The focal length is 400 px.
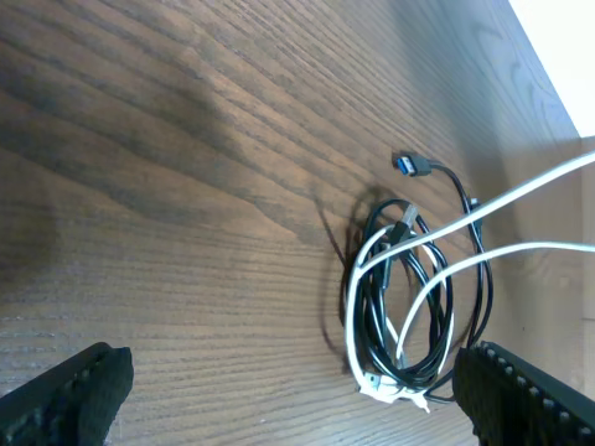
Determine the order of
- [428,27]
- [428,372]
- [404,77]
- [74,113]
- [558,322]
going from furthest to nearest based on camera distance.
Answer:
[558,322], [428,27], [404,77], [428,372], [74,113]

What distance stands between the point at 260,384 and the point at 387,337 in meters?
0.095

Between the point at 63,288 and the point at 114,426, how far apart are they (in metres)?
0.050

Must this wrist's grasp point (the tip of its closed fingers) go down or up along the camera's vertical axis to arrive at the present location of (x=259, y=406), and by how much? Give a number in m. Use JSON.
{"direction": "down", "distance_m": 0.049}

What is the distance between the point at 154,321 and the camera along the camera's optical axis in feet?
0.475

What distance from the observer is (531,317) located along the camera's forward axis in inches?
21.74

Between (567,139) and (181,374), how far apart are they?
0.913m

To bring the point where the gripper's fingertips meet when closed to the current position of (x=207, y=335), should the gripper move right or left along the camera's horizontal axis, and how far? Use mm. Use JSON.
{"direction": "left", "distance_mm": 35}

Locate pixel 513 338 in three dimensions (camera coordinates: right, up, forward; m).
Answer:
(0.263, -0.141, 0.488)

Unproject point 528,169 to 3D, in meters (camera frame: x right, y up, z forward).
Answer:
(0.327, 0.076, 0.567)

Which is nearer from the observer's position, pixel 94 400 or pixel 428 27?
pixel 94 400

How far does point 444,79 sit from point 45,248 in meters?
0.335

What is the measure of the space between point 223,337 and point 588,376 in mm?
1019

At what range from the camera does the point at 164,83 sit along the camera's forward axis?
0.493ft

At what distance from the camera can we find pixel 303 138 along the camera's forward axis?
0.208m

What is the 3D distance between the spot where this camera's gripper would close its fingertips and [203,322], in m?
0.075

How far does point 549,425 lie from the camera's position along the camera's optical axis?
6.6 cm

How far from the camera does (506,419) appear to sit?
0.078 metres

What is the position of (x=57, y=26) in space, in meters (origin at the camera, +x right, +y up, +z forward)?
(-0.074, 0.061, 0.124)

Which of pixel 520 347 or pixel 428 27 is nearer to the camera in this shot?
pixel 428 27

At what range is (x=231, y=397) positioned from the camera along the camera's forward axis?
0.169 m

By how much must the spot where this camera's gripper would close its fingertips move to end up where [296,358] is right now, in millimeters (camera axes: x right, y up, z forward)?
(1, -34, 104)

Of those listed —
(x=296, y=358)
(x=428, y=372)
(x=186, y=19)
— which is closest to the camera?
(x=186, y=19)

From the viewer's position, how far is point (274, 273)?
0.624 ft

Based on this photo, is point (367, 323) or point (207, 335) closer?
point (207, 335)

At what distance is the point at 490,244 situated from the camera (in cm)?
43.0

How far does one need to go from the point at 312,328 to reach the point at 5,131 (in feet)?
0.511
